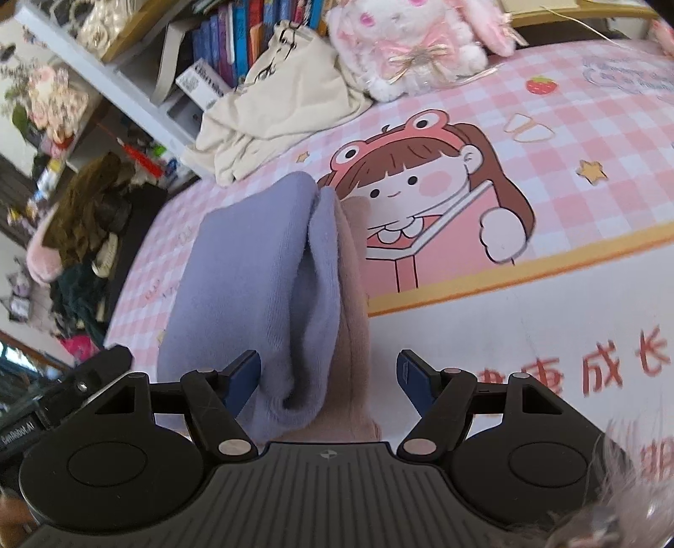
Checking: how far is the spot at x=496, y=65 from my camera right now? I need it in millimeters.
270mm or so.
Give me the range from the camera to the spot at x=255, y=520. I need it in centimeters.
3.8cm or so.
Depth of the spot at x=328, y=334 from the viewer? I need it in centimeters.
Close to 16.6cm.
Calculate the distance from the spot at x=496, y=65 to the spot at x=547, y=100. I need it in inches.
I'd say 4.1in.
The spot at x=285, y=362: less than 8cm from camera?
No
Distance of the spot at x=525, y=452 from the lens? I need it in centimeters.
The camera is 4.8cm from the spot at x=525, y=452.
